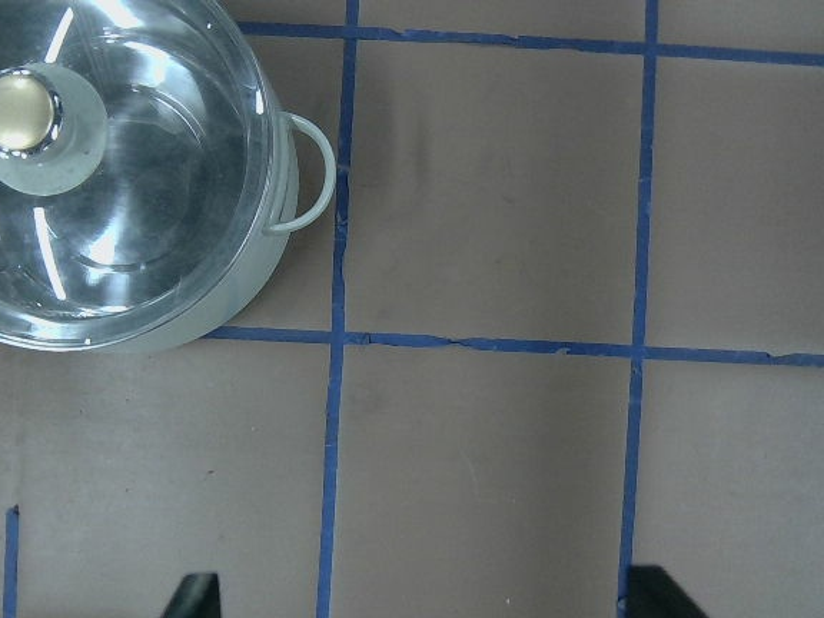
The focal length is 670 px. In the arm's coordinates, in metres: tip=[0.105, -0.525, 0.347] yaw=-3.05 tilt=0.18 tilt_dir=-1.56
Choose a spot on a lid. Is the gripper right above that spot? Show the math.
Lid: at (90, 136)
Where the gripper would land: (381, 449)
Offset right in the image ≈ -0.150 m
Offset up in the image ≈ 0.180 m
Image right, in the arm's axes = (cos(yaw), sin(yaw)) = (cos(-3.05), sin(-3.05)) = (-0.996, -0.091)
Image up, in the arm's axes = (-sin(yaw), cos(yaw)) = (0.091, -0.996)
Move = offset right × image right + offset up × image up = -0.150 × (-0.996, -0.091) + 0.180 × (0.091, -0.996) = (0.166, -0.166) m
Target = tip + move = (0.105, -0.525) + (0.166, -0.166) = (0.271, -0.691) m
Length of the move = √(0.166² + (-0.166)²) = 0.235 m
Lined up (within 0.02 m)? 0.235 ≥ 0.02, so no
